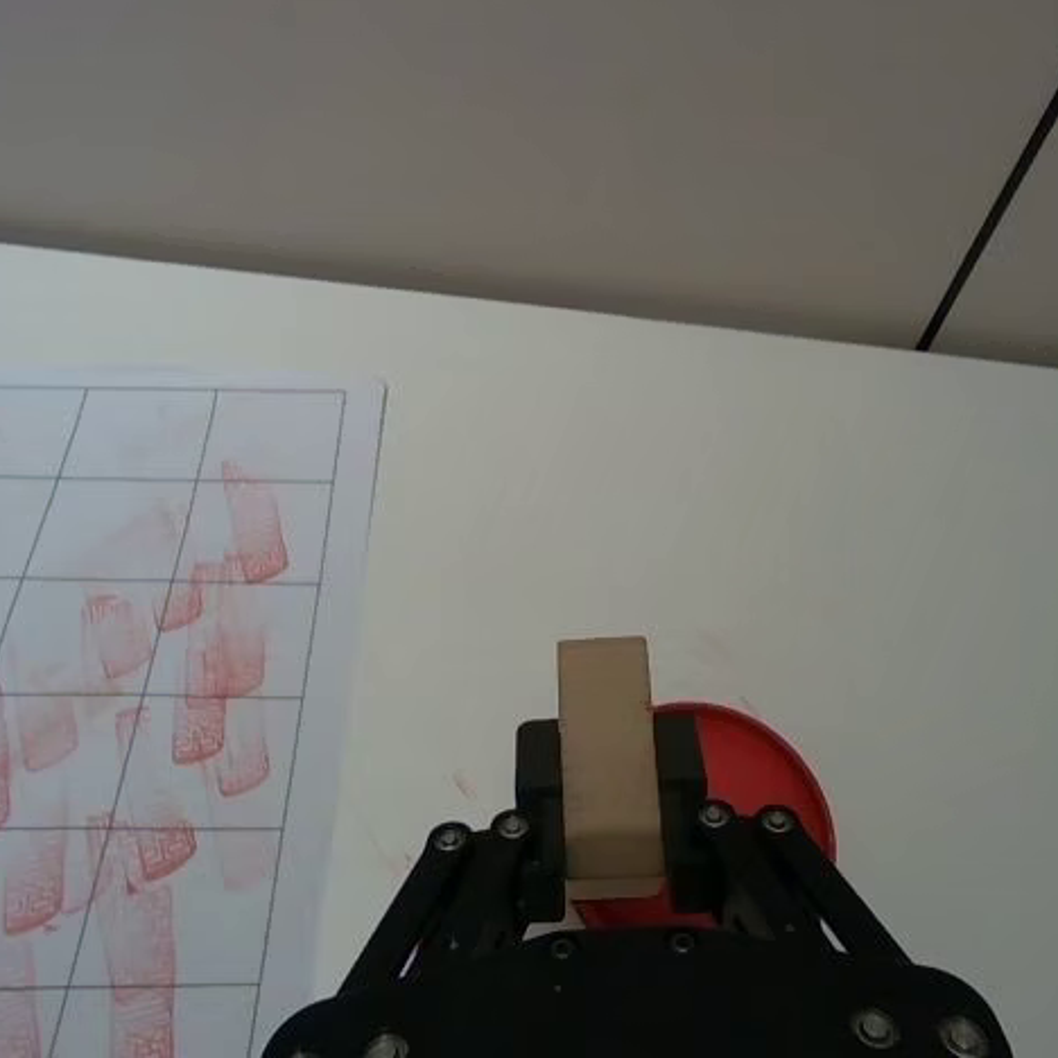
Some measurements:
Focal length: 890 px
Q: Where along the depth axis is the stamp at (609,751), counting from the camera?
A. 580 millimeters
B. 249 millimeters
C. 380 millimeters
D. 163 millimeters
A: D
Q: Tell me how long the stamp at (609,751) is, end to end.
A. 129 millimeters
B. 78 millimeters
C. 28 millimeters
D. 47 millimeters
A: D
